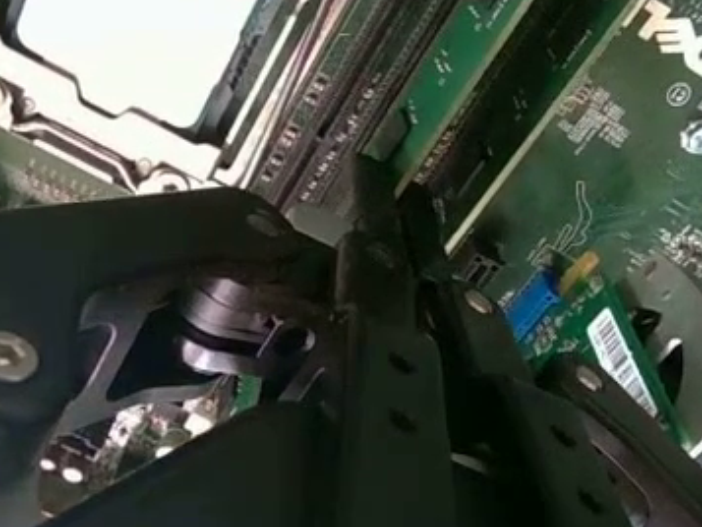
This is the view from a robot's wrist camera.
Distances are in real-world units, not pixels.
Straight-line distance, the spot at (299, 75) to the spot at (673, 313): 91 mm.
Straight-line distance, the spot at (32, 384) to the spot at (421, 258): 81 mm.
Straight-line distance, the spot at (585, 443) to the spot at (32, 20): 138 mm.
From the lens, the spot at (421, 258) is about 140 mm away.
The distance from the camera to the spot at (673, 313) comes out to 152 mm.
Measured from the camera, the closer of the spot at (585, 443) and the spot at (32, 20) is the spot at (585, 443).
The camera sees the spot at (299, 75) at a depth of 170 mm.
